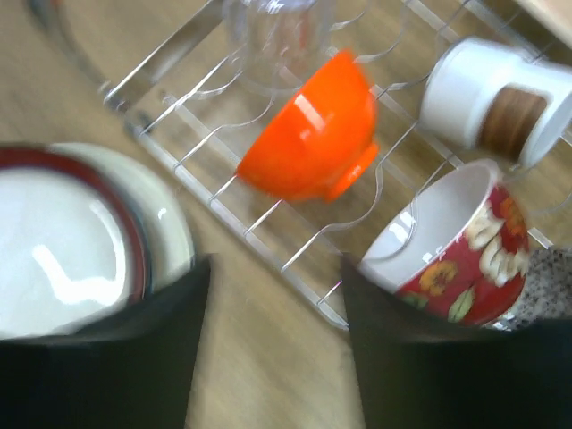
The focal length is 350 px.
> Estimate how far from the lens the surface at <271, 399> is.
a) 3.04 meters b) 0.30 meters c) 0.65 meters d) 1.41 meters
b) 0.30 meters
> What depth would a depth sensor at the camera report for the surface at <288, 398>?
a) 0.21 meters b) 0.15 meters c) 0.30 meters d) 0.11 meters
c) 0.30 meters
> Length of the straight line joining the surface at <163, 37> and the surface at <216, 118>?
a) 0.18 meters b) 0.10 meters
b) 0.10 meters
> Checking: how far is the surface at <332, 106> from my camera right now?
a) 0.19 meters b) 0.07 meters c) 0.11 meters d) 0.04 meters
a) 0.19 meters
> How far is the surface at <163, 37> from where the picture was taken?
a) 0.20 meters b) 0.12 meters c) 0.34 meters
c) 0.34 meters
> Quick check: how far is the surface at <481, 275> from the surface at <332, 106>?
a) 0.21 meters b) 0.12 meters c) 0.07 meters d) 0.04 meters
b) 0.12 meters
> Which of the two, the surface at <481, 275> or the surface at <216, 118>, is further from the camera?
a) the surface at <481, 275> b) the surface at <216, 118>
b) the surface at <216, 118>
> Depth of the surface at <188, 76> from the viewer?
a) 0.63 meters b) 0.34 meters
b) 0.34 meters
